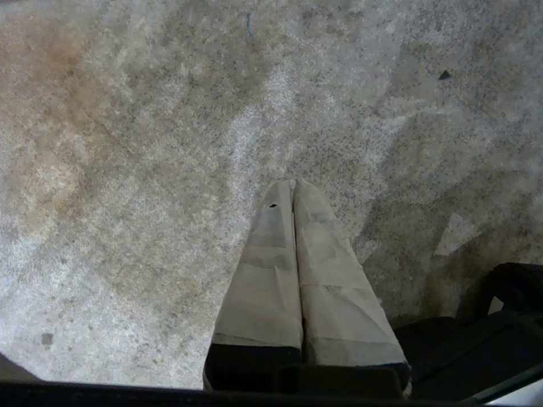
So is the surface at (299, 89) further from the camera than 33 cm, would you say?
Yes
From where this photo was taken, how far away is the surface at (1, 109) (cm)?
Roughly 46.4 cm from the viewpoint.
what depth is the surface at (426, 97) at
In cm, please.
Looks like 46.5 cm.
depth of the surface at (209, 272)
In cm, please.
I'd say 51.6 cm.
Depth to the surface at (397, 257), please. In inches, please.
The camera is 20.2 in from the surface at (397, 257).
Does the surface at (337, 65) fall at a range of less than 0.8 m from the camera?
Yes
